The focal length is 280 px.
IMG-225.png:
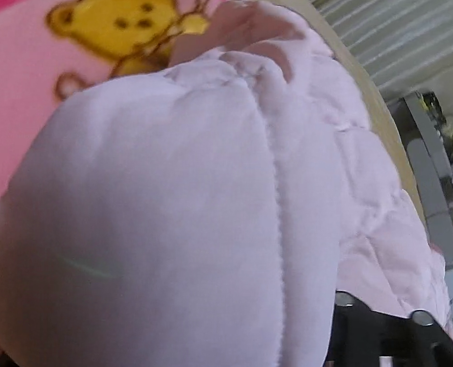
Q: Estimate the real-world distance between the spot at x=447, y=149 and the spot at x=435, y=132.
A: roughly 0.8 ft
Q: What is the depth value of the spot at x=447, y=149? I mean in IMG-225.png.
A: roughly 6.1 ft
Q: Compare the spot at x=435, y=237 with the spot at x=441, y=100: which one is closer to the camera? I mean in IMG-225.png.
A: the spot at x=435, y=237
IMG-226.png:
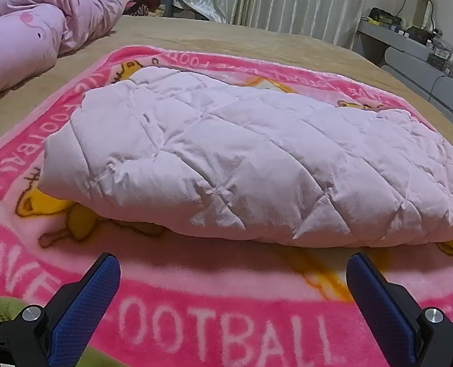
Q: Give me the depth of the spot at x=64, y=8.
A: roughly 2.2 ft
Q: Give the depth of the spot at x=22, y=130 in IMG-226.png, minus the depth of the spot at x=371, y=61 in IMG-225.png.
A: -5.8 ft
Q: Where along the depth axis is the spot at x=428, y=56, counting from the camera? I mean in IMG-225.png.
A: roughly 6.3 ft
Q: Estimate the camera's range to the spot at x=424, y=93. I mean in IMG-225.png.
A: roughly 7.3 ft
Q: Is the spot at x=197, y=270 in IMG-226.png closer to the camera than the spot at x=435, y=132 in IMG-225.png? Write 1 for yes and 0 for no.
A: 1
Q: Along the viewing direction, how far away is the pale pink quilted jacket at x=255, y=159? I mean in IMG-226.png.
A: roughly 0.8 ft
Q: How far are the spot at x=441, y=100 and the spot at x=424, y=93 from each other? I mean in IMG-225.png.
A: roughly 0.8 ft
